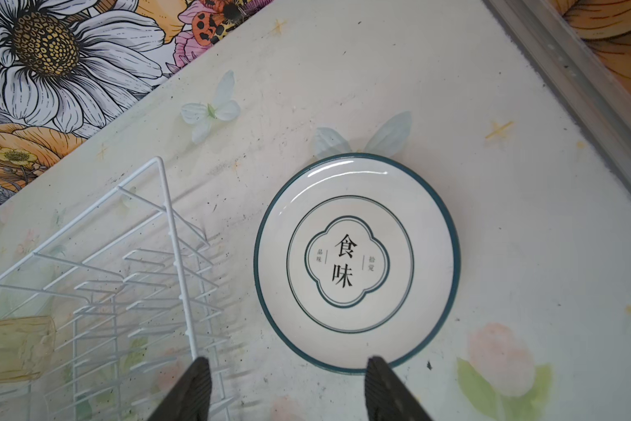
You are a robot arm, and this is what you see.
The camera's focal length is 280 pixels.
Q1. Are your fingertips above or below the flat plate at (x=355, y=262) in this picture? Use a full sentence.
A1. In the picture, the fingertips are below the flat plate at (x=355, y=262).

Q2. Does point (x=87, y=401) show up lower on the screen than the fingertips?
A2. Yes.

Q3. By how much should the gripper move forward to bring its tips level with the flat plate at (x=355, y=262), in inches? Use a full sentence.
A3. For the fingertips to be even with the flat plate at (x=355, y=262), the arm must advance 5.6 in.

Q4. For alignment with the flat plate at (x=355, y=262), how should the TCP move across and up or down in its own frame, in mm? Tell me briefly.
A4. It's 64 mm to the right and 62 mm down.

